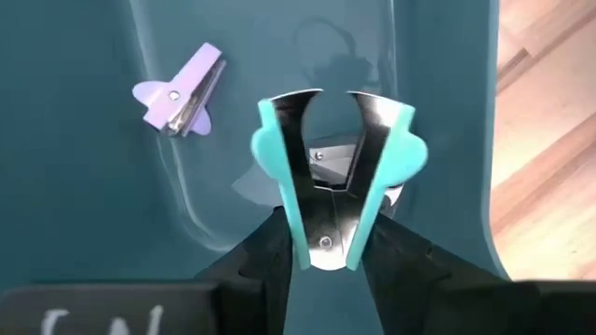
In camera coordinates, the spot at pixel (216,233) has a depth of 0.20 m.
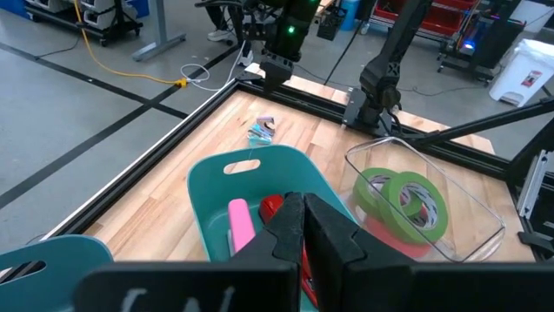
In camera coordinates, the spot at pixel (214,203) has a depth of 0.46 m.
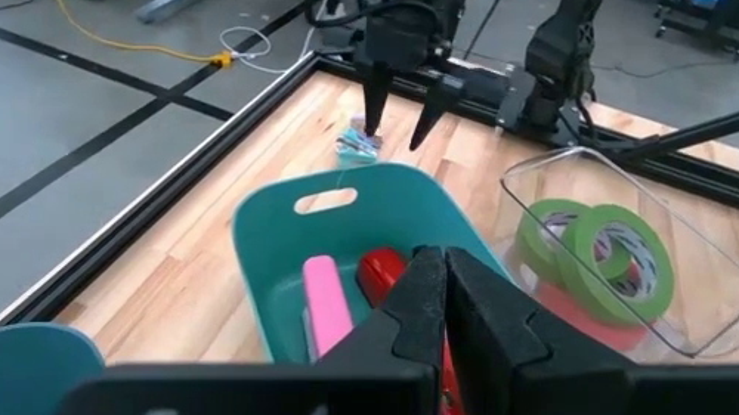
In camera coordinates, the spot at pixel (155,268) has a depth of 0.48 m.
